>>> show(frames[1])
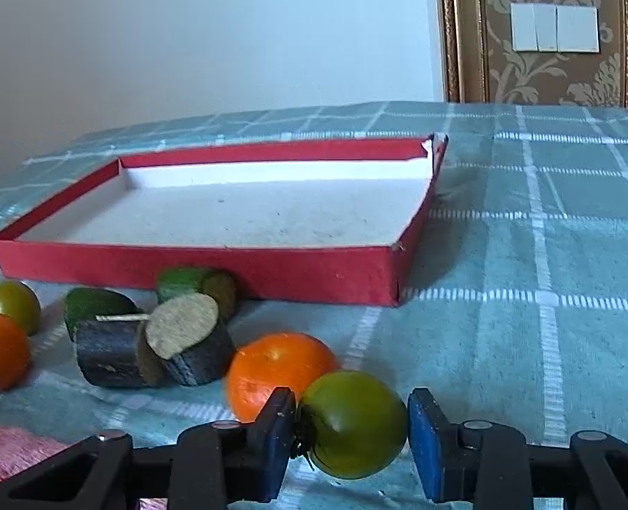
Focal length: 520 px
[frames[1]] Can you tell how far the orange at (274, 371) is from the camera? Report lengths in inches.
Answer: approximately 7.4 inches
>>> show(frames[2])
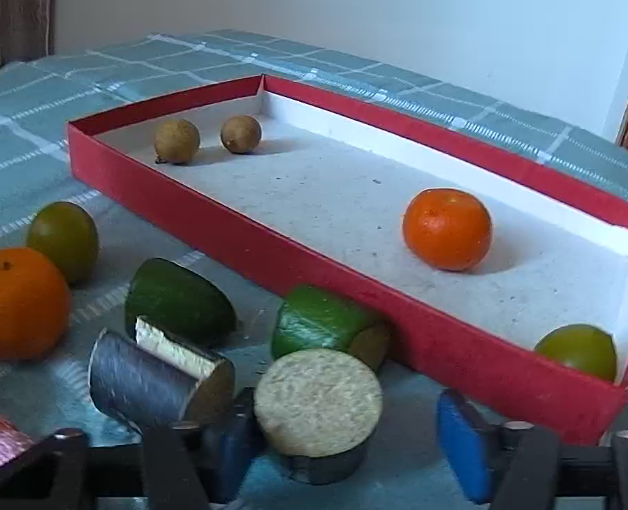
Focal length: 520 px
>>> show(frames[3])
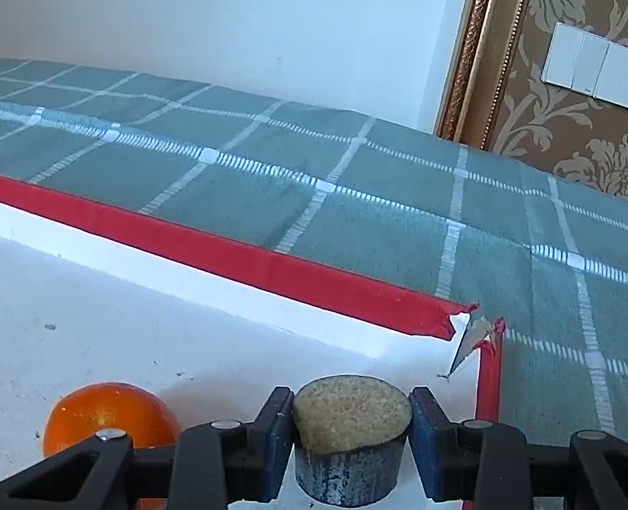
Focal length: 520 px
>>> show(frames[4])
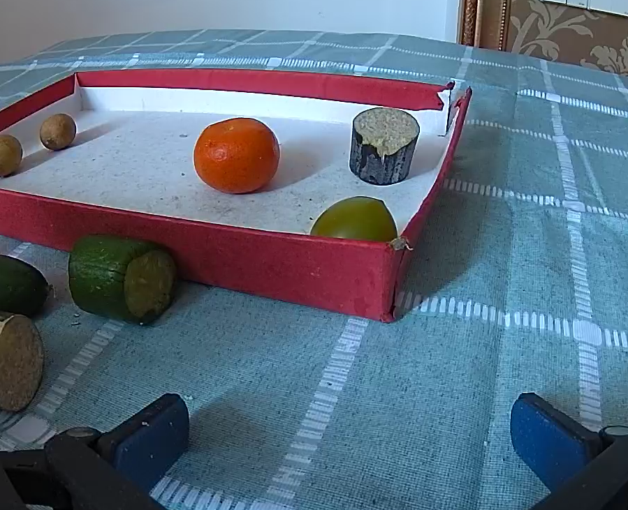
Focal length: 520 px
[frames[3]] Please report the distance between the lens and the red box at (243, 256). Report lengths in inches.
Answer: approximately 8.8 inches
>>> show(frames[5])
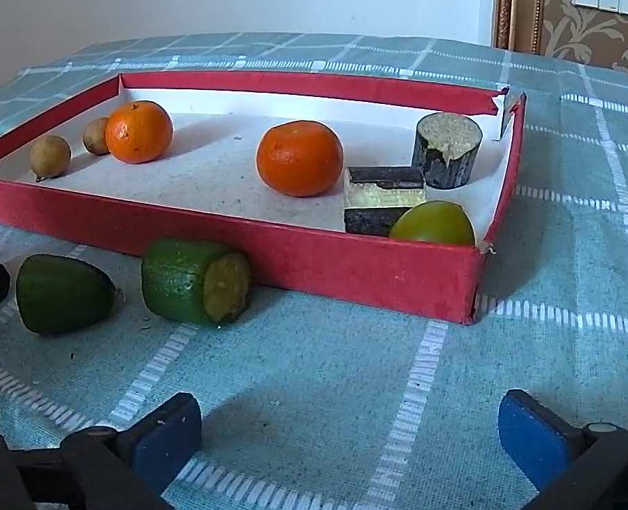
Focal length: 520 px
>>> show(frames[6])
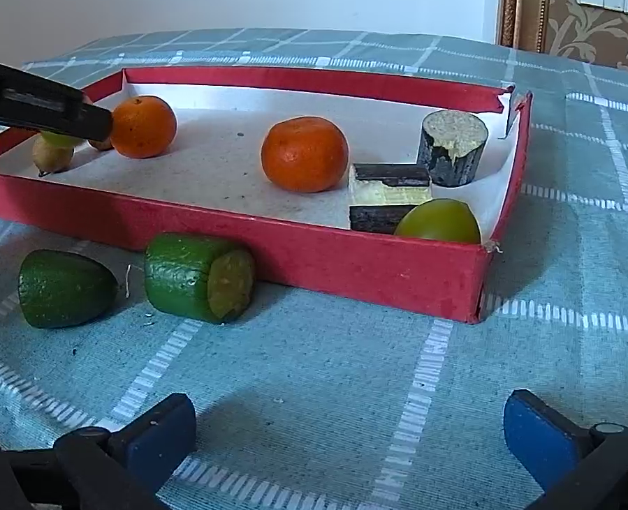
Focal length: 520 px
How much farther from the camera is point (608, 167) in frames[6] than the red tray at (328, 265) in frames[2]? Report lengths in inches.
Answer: 4.2 inches
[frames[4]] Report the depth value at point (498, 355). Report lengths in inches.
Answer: approximately 7.0 inches
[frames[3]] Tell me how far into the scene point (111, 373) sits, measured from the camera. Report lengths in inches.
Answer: approximately 7.6 inches
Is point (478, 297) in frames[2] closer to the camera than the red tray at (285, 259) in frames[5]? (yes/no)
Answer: no
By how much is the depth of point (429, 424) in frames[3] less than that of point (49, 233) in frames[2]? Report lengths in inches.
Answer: 3.9 inches
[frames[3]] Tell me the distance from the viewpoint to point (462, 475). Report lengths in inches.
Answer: approximately 3.4 inches
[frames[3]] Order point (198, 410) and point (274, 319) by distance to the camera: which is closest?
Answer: point (198, 410)
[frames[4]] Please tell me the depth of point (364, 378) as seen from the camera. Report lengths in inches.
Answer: approximately 6.8 inches
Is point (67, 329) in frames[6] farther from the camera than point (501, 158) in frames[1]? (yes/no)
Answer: no
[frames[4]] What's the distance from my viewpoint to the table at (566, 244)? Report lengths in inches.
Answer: approximately 9.2 inches
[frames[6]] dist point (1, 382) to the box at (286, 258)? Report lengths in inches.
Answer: approximately 4.9 inches
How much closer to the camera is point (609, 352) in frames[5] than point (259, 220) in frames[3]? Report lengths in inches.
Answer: 5.7 inches
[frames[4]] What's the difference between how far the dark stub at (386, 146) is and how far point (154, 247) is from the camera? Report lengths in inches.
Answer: approximately 2.5 inches
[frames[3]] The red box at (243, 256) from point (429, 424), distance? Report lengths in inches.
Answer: approximately 5.4 inches
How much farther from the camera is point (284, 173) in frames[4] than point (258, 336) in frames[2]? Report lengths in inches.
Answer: 3.5 inches
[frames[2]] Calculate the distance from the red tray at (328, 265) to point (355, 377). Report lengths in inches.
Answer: approximately 2.3 inches
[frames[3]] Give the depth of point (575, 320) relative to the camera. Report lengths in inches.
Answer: approximately 10.7 inches
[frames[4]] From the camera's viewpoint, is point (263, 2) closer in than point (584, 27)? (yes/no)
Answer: no
